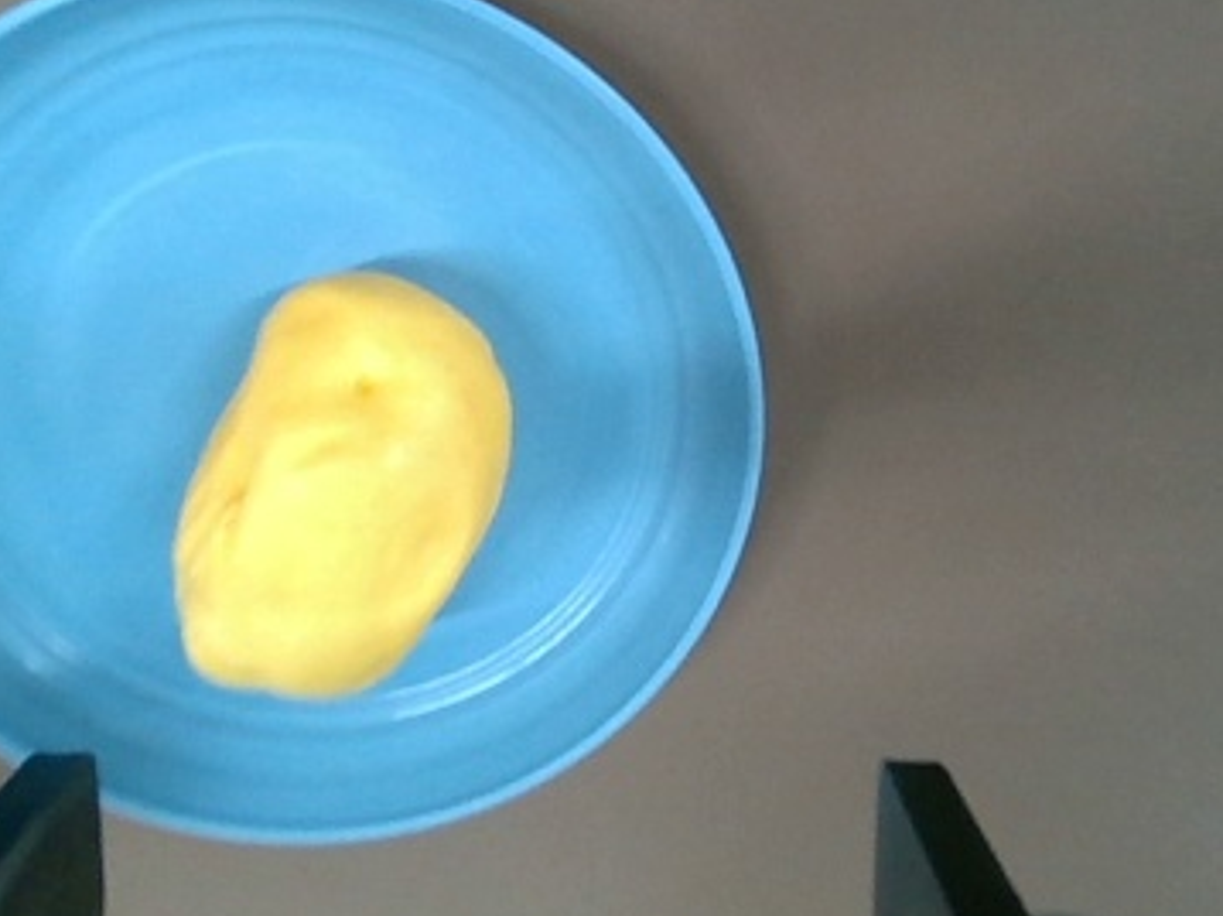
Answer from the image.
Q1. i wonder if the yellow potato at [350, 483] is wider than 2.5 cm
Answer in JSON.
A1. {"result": true}

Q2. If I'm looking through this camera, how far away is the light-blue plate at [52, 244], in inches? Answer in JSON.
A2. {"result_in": 11.0}

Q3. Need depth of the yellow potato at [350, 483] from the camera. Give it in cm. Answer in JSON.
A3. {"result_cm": 24.8}

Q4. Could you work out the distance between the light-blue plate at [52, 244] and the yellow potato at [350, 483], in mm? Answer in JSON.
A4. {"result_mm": 89}

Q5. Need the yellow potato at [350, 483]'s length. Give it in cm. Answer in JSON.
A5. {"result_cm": 8.6}

